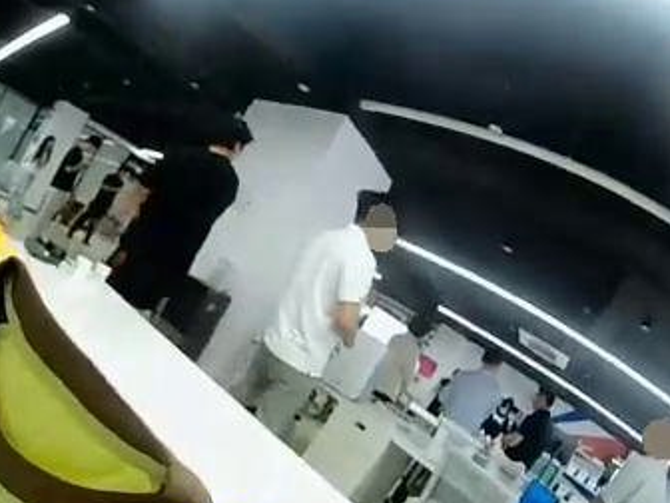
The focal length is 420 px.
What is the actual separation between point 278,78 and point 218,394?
9.150 feet

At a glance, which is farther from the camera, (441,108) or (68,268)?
(441,108)

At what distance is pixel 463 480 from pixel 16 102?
6.374 metres

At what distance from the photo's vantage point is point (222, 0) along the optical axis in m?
2.480

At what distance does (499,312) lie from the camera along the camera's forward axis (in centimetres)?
548.8

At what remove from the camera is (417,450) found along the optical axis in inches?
79.63

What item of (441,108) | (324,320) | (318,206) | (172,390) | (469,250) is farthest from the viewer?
(469,250)

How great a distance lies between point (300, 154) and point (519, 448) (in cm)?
285.2

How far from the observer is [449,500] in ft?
5.175

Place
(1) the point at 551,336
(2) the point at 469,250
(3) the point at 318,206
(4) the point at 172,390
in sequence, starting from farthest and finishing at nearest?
(1) the point at 551,336, (2) the point at 469,250, (3) the point at 318,206, (4) the point at 172,390

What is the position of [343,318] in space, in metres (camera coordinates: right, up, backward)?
(0.046, -0.320, -2.045)

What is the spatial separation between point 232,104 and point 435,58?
2311mm

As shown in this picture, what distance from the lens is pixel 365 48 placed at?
98.55 inches

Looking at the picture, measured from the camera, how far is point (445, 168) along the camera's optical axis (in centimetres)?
336.4

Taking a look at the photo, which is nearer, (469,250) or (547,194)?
(547,194)

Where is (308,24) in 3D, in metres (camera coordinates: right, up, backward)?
(-0.068, 1.468, -2.470)

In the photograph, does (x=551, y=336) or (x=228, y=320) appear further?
(x=551, y=336)

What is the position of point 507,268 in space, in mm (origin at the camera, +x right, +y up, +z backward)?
(1876, -102, -4296)

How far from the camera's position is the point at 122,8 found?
9.259 feet

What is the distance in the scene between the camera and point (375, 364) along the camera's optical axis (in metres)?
2.449

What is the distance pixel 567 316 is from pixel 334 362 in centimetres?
318.6

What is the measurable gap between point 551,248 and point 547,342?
2357mm

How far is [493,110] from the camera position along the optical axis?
2.465m
